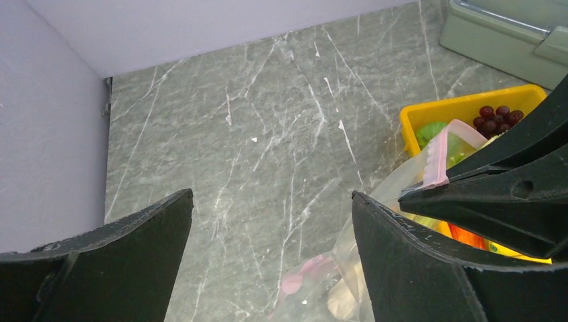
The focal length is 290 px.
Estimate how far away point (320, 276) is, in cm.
47.9
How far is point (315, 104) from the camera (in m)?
0.61
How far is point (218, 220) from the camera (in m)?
0.54
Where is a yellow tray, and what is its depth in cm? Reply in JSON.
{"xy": [521, 97], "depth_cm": 50.8}
